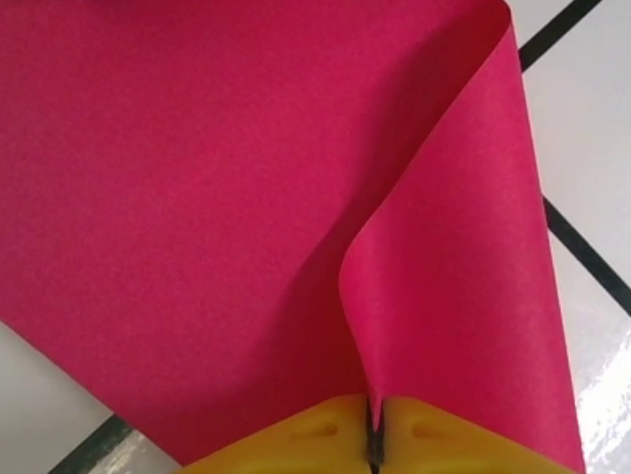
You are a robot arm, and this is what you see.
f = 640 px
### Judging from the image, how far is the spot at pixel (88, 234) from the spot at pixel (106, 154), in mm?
13 millimeters or so.

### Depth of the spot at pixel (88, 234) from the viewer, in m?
That's 0.102 meters.

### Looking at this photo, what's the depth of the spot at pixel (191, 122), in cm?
10.7 centimeters from the camera.

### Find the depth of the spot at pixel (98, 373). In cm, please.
It's roughly 10.0 centimeters from the lens.

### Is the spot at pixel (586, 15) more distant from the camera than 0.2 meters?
no

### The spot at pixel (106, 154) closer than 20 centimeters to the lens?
yes

